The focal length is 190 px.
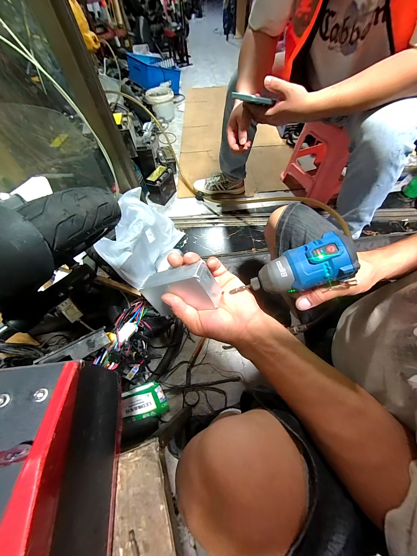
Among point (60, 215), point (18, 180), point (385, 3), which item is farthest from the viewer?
point (18, 180)

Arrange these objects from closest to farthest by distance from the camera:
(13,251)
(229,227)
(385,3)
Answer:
(13,251) → (385,3) → (229,227)

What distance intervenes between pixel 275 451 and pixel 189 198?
1.05 metres

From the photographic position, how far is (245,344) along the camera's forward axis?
0.27 meters

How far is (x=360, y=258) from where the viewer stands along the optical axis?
277 mm

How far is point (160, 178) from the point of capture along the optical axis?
0.93m

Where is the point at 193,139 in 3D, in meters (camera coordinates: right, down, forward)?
(-0.109, -0.977, 1.359)

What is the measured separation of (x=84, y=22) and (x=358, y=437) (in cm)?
236.7

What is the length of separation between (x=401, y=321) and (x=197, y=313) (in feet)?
0.88

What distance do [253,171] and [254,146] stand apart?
0.25 m

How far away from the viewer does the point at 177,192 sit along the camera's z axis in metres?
1.05

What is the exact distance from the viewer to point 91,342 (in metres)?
0.26

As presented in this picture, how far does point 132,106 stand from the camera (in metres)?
1.38

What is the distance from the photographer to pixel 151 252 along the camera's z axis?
30.94 inches

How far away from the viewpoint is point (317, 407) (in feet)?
0.75

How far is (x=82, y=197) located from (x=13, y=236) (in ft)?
0.30

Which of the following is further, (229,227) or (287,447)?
(229,227)

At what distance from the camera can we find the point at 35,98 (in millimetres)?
884

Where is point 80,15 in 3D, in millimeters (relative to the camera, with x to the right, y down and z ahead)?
(-829, -1701, 1252)

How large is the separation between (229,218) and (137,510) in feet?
3.07

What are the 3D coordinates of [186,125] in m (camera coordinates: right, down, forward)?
(-0.167, -1.128, 1.433)

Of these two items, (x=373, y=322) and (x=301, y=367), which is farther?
(x=373, y=322)

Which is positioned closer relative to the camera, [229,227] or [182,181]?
[229,227]
